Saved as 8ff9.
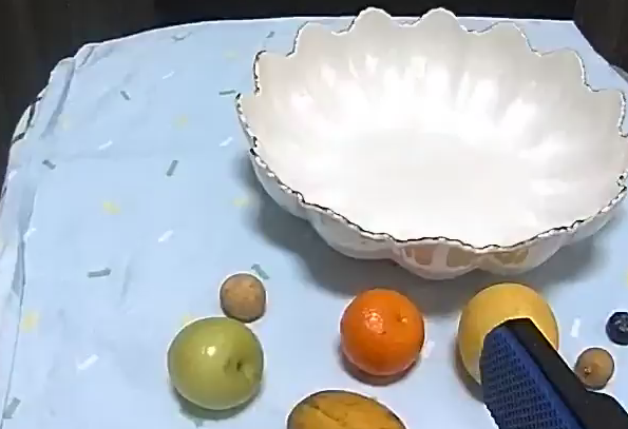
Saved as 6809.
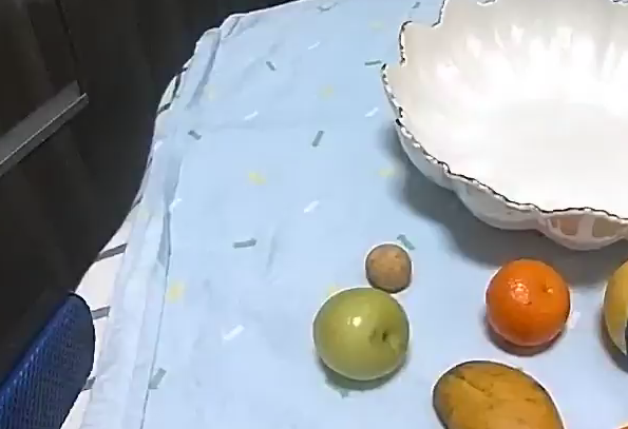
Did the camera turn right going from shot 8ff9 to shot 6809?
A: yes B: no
B: no
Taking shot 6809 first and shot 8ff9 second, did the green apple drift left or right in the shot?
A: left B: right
A: left
